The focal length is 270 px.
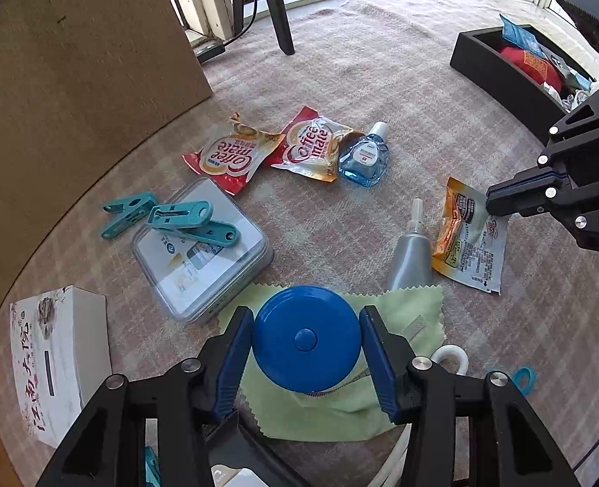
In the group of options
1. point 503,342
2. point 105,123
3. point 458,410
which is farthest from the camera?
point 105,123

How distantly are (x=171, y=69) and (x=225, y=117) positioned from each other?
7.1 cm

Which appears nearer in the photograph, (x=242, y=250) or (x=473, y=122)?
(x=242, y=250)

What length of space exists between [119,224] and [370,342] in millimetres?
191

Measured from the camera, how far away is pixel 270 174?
18.4 cm

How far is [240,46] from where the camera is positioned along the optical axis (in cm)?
25.7

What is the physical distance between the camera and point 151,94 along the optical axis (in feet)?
0.607

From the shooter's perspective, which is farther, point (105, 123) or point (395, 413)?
point (105, 123)

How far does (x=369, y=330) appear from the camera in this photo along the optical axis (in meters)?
0.102

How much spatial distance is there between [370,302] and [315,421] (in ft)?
0.249

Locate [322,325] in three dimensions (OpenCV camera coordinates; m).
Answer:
(0.010, 0.035, 0.111)

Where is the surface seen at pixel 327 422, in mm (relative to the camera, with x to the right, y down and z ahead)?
(15, 101, 127)

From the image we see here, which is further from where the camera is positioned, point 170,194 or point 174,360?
point 170,194

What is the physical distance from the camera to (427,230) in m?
0.159

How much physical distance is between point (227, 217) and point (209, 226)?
1.2 centimetres

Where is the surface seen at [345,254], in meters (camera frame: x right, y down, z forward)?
(0.027, 0.007, 0.160)

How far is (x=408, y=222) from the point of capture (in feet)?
0.532

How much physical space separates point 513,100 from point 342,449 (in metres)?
0.330

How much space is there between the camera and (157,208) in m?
0.141

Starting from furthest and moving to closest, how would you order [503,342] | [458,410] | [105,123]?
1. [105,123]
2. [503,342]
3. [458,410]

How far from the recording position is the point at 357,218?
0.547 ft

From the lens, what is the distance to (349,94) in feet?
0.680

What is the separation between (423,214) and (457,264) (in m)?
0.040
